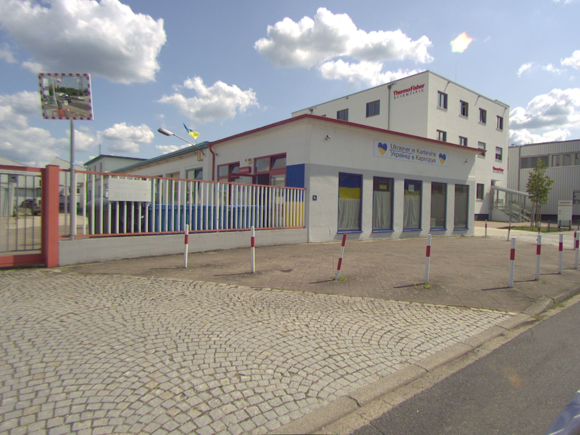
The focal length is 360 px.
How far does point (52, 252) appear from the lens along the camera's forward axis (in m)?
7.56

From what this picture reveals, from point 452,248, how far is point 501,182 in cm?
3847

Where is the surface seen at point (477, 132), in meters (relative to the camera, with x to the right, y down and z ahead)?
(20.35, -8.89, 38.26)

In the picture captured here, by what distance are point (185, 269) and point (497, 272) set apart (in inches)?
272

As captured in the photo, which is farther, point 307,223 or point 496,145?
point 496,145

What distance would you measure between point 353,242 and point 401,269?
549 centimetres

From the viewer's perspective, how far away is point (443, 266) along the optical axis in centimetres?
857

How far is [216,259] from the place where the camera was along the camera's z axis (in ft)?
29.3

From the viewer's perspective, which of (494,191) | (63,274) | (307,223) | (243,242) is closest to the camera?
(63,274)

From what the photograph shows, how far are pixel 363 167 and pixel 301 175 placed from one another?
2.90 metres

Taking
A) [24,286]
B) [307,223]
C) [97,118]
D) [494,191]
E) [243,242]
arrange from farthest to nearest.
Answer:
[494,191] > [307,223] > [243,242] > [97,118] > [24,286]

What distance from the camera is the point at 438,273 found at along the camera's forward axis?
764 centimetres

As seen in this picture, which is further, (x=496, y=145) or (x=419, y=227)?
(x=496, y=145)

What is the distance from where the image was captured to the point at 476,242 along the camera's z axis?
14.9 metres

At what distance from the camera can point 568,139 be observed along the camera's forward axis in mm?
45502

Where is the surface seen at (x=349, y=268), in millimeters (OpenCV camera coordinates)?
(1361, 1106, 8109)

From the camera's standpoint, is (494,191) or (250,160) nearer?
(250,160)

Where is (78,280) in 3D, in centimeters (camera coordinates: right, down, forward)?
(-375, 108, 650)

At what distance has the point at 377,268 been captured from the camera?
8.20 meters

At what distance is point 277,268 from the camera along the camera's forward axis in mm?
7967

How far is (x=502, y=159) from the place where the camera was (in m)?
42.1

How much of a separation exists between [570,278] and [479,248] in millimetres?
5245

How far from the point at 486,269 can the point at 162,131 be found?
1629 cm
